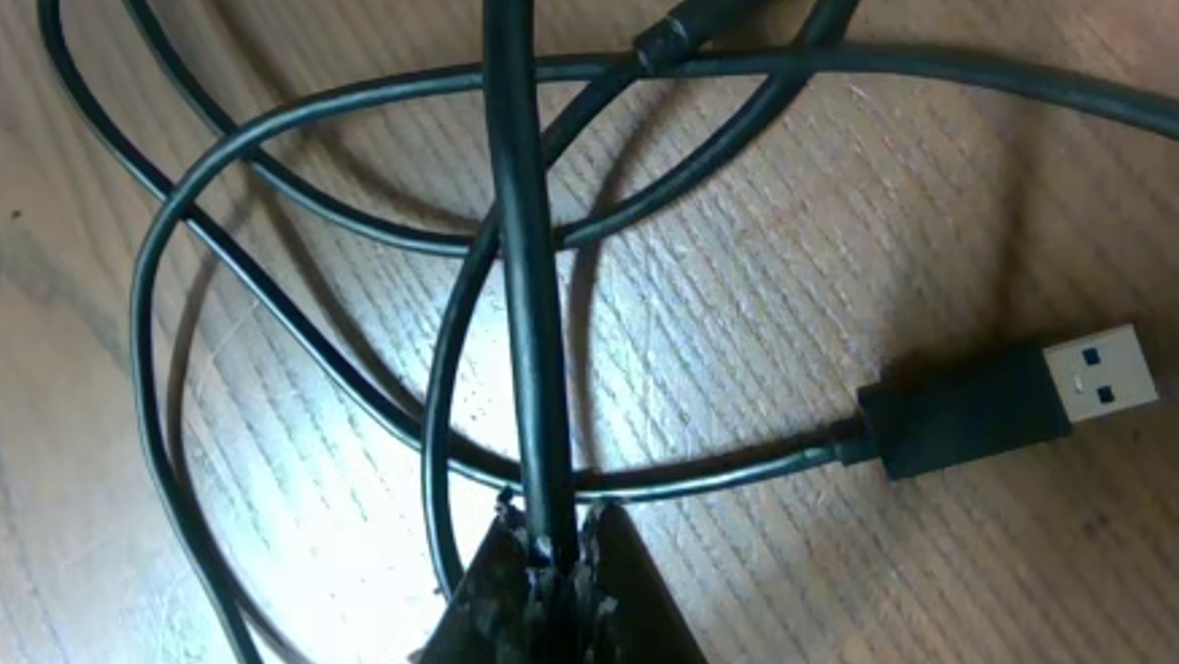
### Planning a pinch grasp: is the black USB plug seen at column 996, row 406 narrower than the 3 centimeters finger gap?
Yep

